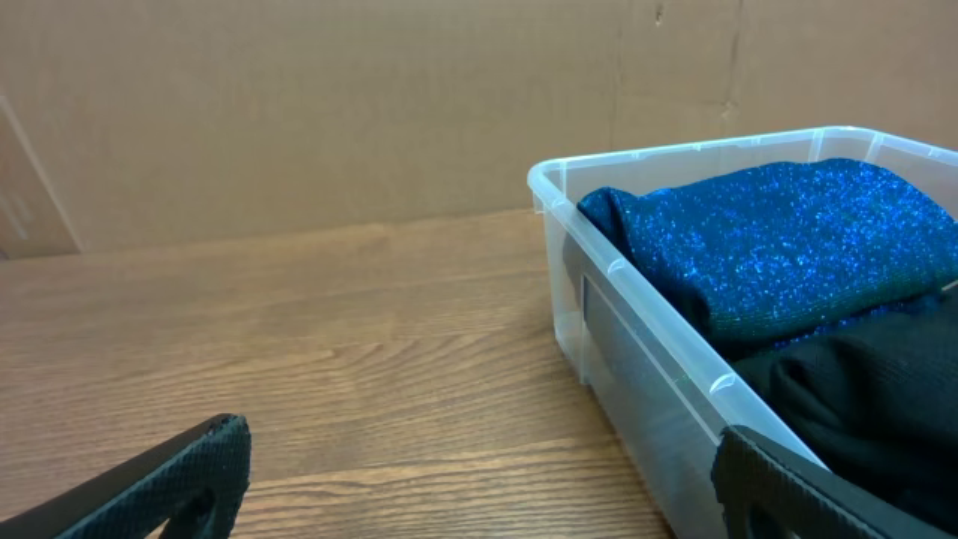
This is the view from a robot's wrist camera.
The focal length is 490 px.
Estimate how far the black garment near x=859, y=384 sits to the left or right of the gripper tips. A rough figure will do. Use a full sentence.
The horizontal offset in the image from the tool tip to the black garment near x=859, y=384 is 12cm right.
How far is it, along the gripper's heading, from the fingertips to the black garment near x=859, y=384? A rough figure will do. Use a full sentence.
The forward distance from the fingertips along the approach axis to the black garment near x=859, y=384 is 5cm.
